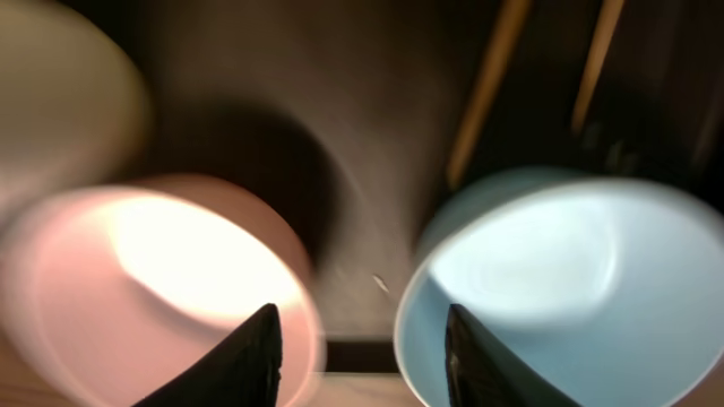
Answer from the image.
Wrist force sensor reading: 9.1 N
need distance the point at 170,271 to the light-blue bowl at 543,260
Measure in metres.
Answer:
0.180
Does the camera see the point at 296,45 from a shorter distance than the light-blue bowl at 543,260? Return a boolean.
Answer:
True
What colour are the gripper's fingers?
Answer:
Black
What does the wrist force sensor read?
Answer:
The wrist force sensor reads 9.1 N.
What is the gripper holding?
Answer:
Nothing that can be seen
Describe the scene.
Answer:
A pink bowl and a light-blue bowl sit side by side on a dark surface, with the dark gripper fingers in front of them. A blurry, pale rounded object is in the upper left corner. Two thin, tan stick-like objects are at the top right.
